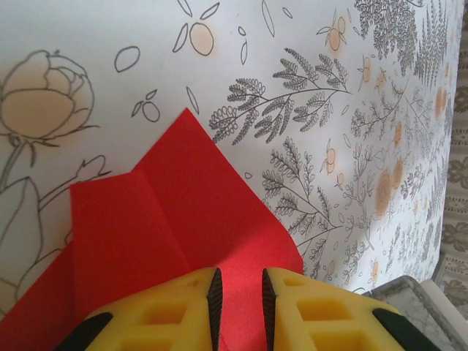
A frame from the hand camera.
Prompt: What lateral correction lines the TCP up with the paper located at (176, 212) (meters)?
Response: About 0.019m left.

